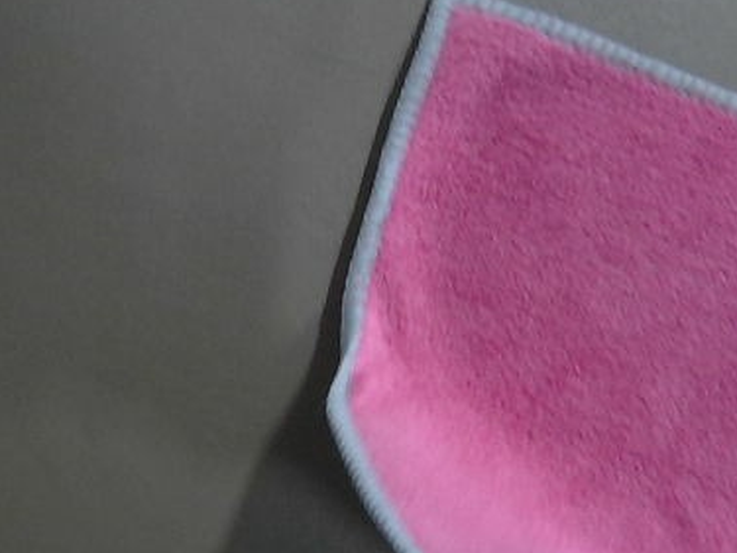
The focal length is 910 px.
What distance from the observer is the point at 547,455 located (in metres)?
0.259

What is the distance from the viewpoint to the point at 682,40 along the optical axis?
0.271 metres

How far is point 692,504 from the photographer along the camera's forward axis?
10.45 inches

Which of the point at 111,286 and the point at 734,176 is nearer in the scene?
the point at 111,286

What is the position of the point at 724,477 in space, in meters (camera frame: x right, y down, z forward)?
(0.106, 0.060, 0.267)

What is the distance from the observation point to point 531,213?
0.260m

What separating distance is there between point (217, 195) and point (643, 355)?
130mm

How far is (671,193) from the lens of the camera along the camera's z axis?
26.6cm

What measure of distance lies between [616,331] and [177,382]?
4.91 inches

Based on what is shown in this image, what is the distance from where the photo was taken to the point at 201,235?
25.0 centimetres

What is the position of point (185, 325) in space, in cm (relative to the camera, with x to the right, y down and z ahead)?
(-4.9, 1.3, 24.9)

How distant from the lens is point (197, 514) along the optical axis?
0.815 ft

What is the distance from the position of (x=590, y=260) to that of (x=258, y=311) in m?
0.096

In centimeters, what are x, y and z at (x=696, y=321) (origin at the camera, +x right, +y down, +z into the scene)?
(9.7, 1.3, 26.6)

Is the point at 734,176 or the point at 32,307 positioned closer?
the point at 32,307

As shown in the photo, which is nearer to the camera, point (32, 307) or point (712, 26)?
point (32, 307)

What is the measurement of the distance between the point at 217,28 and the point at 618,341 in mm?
142

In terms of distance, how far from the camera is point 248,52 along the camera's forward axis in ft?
0.829

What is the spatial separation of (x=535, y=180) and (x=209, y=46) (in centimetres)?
9.7

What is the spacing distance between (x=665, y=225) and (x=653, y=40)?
0.178 ft

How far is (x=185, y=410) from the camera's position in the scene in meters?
0.249
